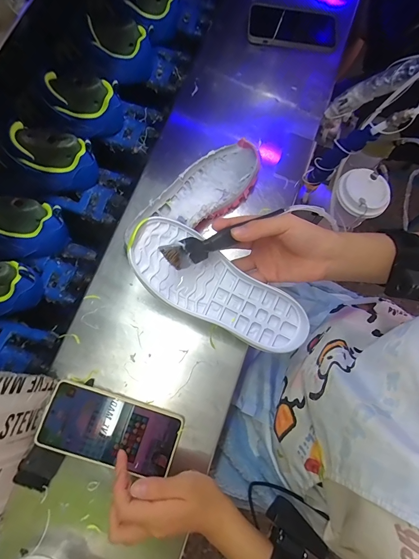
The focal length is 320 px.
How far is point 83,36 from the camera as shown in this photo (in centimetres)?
48.9

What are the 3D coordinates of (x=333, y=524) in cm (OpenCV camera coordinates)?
(14.7, 29.2, 37.7)

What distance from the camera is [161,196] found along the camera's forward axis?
46.2cm

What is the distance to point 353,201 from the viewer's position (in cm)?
51.9

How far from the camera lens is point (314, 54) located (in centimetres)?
56.0

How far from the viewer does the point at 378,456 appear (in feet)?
0.793

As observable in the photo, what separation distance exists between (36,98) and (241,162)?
314 millimetres

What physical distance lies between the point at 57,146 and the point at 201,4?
446mm

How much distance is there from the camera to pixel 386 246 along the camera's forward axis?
35.4 cm

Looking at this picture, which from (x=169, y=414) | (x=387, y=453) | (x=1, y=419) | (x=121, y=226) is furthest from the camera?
(x=121, y=226)

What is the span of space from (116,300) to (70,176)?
8.06 inches

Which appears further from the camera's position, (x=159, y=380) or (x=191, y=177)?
(x=191, y=177)

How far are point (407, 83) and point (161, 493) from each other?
59.4cm

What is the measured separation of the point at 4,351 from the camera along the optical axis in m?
0.455

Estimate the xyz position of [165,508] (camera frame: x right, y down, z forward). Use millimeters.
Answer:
(-45, 235, 325)

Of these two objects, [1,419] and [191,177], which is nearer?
[1,419]

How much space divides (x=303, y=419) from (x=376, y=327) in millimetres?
163

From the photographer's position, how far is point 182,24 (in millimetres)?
619

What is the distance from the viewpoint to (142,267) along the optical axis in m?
0.340

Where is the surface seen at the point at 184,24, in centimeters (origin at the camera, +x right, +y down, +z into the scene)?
(-4.8, -50.1, 62.1)

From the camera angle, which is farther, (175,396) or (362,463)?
(175,396)

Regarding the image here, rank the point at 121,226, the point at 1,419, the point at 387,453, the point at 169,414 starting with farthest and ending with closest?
the point at 121,226, the point at 169,414, the point at 1,419, the point at 387,453

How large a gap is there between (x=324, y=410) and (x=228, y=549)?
0.184 meters
